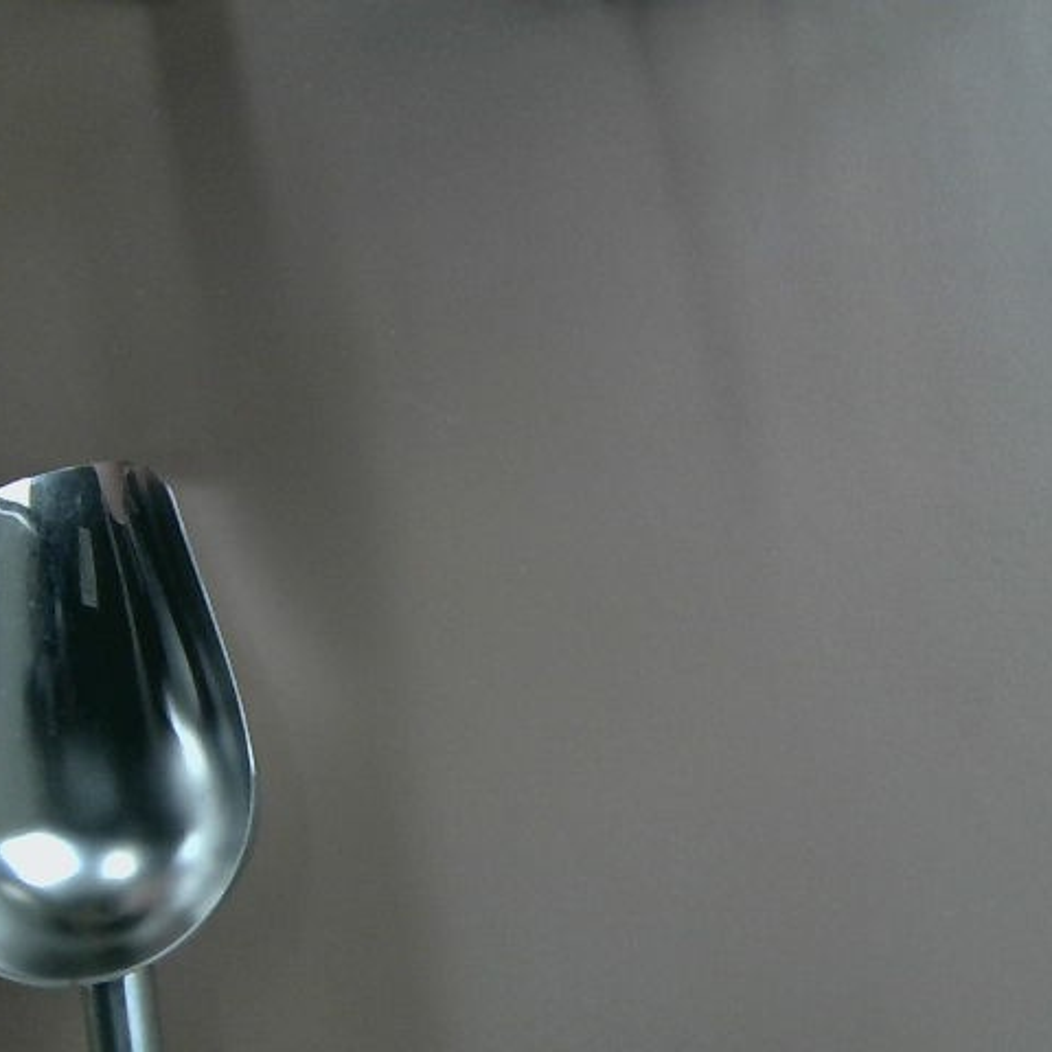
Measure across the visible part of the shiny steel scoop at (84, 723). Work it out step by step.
Actual size ~ 14.9 cm
Opposite edges: (72, 981), (97, 465)
Size in the image = sqrt((97 - 72)**2 + (981 - 465)**2) = 517 px
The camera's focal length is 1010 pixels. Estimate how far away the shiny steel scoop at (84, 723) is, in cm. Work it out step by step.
Depth = focal length * actual size / size in the image = 1010 * 14.9 / 517 = 29.1 cm
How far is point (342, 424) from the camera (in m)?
0.324
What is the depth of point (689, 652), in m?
0.332
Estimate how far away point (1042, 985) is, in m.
0.342
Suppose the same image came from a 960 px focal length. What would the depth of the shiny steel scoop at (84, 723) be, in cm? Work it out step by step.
Depth = focal length * actual size / size in the image = 960 * 14.9 / 517 = 27.7 cm
